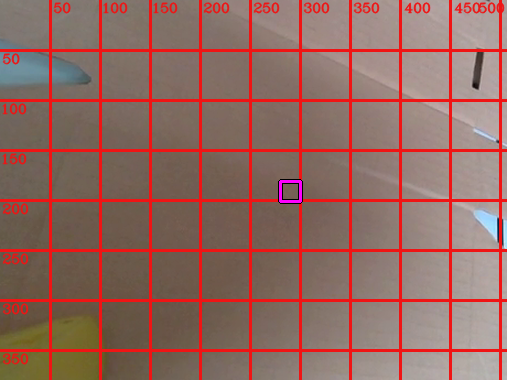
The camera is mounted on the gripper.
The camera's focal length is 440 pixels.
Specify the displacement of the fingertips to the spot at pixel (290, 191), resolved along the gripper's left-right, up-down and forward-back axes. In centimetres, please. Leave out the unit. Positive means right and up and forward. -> [-0.8, 1.0, 5.0]
